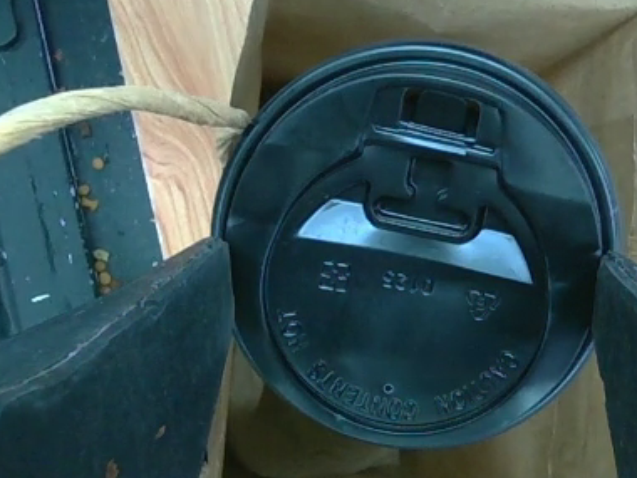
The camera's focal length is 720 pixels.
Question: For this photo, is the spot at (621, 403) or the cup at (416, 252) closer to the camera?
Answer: spot at (621, 403)

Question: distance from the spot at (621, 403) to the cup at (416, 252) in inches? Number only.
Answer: 1.9

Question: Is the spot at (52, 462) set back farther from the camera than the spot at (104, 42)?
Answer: nope

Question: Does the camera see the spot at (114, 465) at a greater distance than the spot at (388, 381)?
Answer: nope

